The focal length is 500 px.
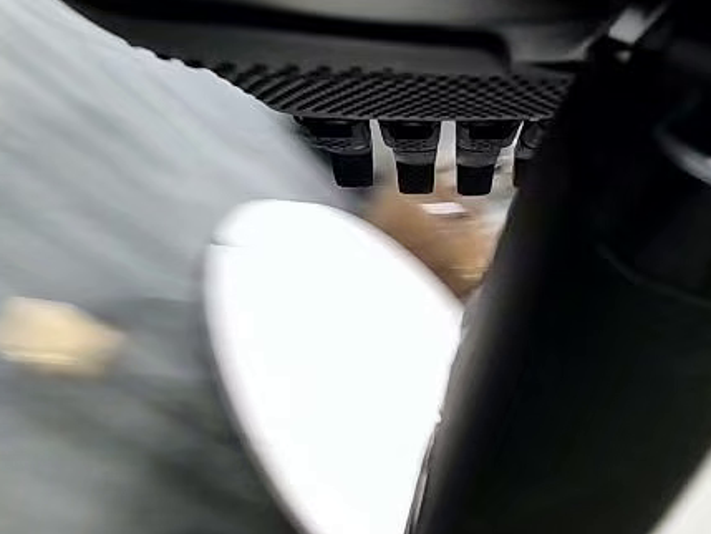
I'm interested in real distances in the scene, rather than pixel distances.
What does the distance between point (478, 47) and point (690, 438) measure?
49 millimetres

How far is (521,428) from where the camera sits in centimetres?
6.1

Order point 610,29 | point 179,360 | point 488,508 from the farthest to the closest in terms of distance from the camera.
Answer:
point 179,360 → point 488,508 → point 610,29

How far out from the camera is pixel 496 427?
0.06 meters

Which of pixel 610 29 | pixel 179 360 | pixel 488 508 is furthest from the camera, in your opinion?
pixel 179 360

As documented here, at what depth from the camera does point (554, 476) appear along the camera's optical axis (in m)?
0.06

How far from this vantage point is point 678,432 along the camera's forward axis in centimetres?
5.2

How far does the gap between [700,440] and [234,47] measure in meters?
0.07

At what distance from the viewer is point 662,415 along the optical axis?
0.168ft

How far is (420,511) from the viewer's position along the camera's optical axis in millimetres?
87

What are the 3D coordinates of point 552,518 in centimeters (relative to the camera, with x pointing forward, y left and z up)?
(6.7, -2.7, -3.5)

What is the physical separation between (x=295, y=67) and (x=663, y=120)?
0.04 meters

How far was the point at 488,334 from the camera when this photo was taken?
0.06 metres

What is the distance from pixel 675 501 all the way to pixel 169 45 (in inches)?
3.26

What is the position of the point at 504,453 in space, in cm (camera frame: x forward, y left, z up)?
(6.5, -2.0, -2.5)

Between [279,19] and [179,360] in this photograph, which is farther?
[179,360]

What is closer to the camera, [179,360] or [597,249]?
[597,249]

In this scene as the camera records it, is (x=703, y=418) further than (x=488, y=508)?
No

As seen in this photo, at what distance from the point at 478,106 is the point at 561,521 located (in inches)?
2.35

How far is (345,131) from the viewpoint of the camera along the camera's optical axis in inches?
4.76

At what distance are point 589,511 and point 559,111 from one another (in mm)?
52

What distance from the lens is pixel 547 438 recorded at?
60 mm

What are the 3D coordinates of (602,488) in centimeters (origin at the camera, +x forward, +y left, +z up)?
(6.0, -3.1, -2.8)
